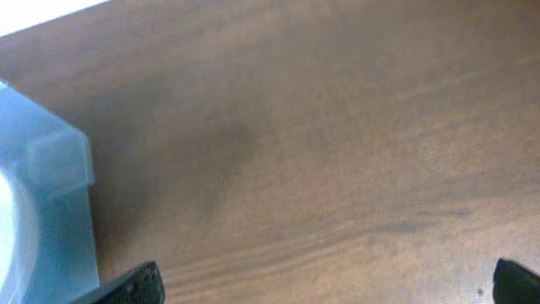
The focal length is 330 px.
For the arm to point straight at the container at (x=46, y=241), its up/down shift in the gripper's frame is 12.7 cm down.
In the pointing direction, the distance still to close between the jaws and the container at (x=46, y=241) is 17.5 cm.
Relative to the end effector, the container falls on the left.
